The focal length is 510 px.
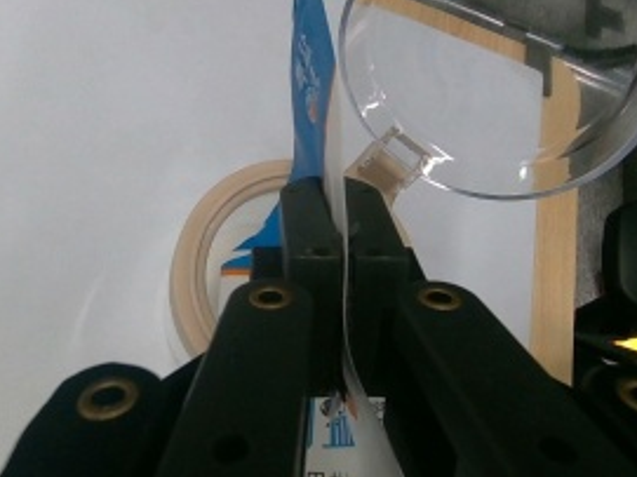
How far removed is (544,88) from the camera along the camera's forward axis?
0.351 metres

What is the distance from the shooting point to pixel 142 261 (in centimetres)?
23.3

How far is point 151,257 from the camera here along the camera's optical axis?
235 millimetres

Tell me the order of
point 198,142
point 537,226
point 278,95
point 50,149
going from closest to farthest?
1. point 50,149
2. point 198,142
3. point 278,95
4. point 537,226

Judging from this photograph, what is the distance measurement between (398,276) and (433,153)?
0.075 metres

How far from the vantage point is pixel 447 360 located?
6.6 centimetres

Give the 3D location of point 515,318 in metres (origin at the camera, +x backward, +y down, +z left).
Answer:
(-0.291, 0.045, -0.110)

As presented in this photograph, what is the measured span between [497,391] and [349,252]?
0.037m

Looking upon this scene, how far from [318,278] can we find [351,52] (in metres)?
0.064

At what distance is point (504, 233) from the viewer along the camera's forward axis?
306 millimetres

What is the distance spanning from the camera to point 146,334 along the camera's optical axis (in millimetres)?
225

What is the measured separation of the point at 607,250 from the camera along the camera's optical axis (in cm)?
40.4

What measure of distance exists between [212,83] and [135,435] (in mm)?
243

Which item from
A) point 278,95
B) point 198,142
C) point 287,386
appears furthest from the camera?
point 278,95

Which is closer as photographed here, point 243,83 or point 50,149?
point 50,149

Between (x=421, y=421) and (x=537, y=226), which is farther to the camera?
(x=537, y=226)

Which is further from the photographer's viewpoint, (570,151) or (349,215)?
(570,151)

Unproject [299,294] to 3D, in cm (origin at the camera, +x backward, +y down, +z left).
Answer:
(-8.0, 0.9, 0.3)

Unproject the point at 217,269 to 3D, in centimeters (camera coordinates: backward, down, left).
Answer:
(-15.6, 0.9, 3.1)

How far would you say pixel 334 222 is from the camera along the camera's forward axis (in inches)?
3.91

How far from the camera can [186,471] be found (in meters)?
0.049

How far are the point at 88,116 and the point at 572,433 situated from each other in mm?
249

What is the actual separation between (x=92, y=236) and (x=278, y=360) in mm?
193
